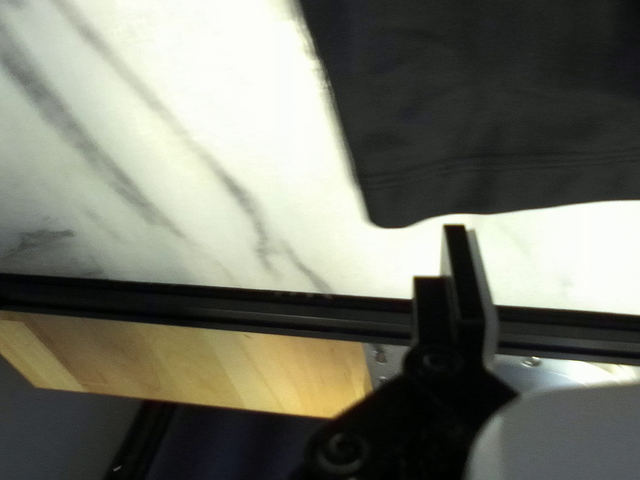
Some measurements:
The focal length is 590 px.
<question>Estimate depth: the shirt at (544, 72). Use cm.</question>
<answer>18.5</answer>
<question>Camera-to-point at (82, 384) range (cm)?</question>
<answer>48.7</answer>
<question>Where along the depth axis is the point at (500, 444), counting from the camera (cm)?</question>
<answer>7.4</answer>
